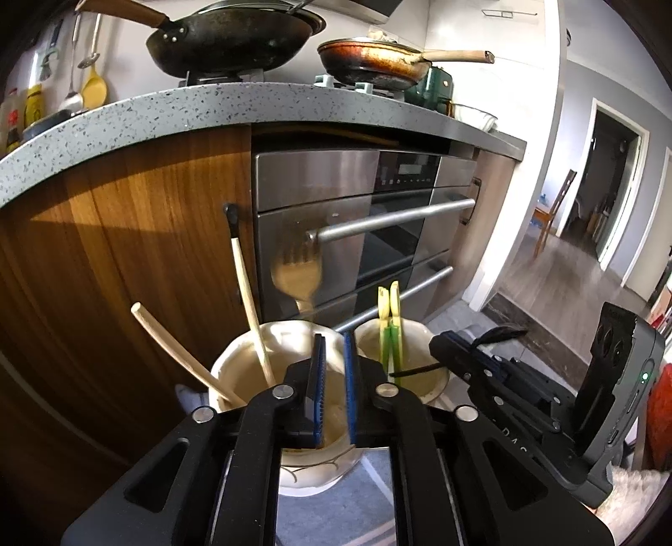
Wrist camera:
Does point (296, 326) lie farther from the camera than point (282, 271)?

no

does point (225, 183) sit further than 39 cm away from the lens

no

How far is point (324, 157) from me, looking through this camera? Round it.

around 32 cm

For point (348, 110) and point (466, 286), which is farther from the camera?

point (466, 286)

I want to know how far point (348, 110) is from point (466, 286). Round it.

around 112 cm

Point (152, 174): less than 40 cm from camera?

yes

How far is point (152, 174) located from point (282, 271)? Round it.

around 24 cm

